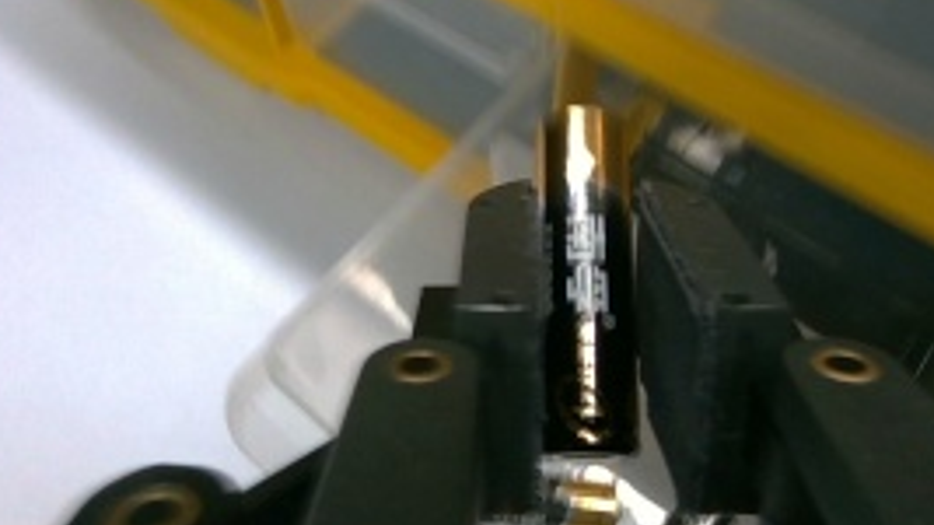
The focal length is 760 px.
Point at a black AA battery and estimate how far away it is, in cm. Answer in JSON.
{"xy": [589, 365], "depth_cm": 8.0}
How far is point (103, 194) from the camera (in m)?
0.274
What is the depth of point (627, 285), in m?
0.084
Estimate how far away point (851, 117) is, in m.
0.141
